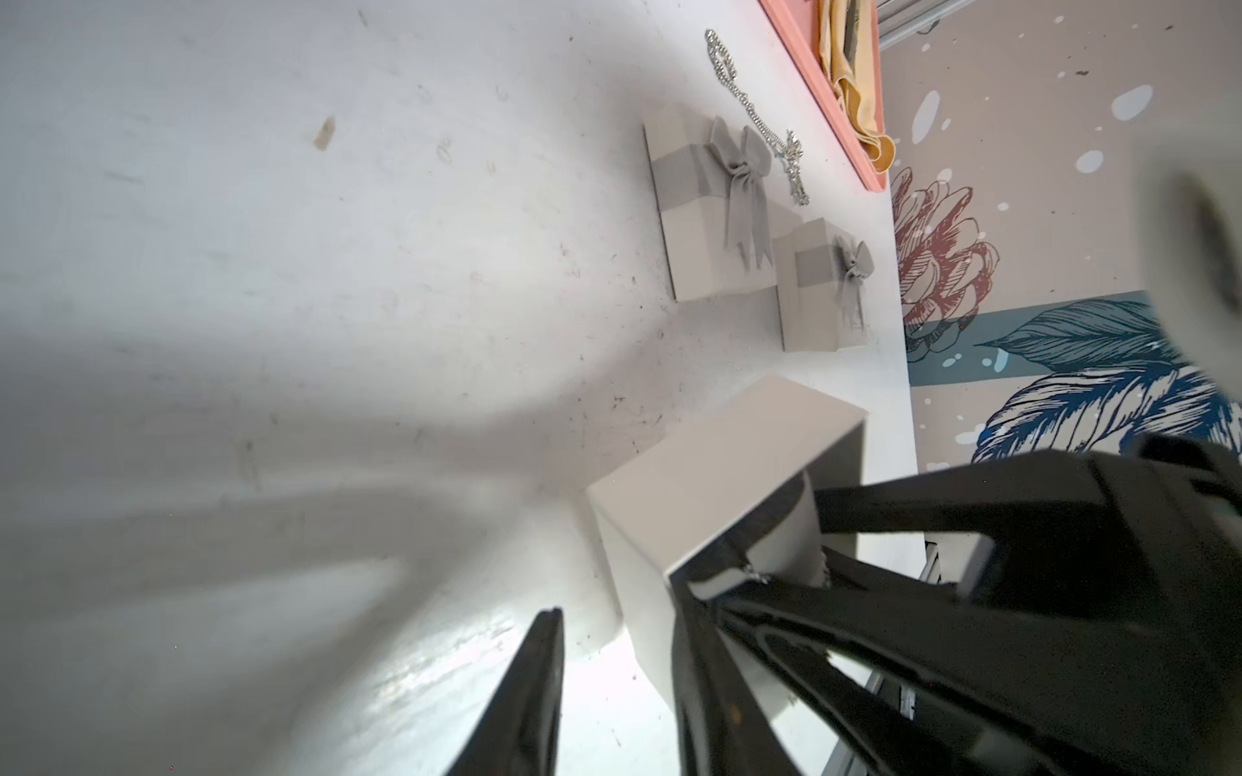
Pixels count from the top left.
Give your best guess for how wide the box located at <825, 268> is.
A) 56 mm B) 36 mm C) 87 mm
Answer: A
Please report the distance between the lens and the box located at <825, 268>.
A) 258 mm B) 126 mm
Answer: A
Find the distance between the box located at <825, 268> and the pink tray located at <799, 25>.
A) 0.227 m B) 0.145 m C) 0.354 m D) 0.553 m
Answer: A
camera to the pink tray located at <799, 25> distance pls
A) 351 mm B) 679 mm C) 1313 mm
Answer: A
